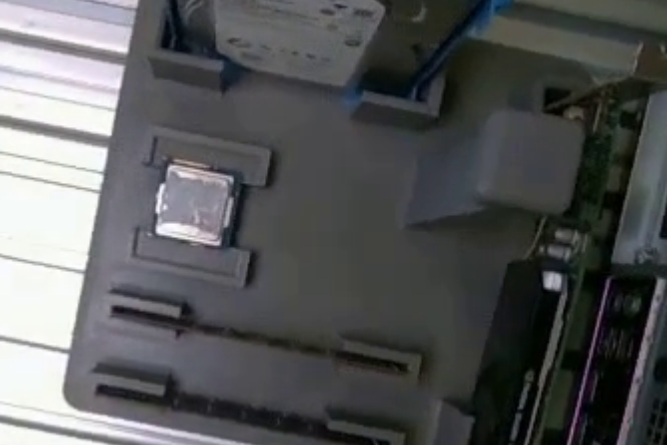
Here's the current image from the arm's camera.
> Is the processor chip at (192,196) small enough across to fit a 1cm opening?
No
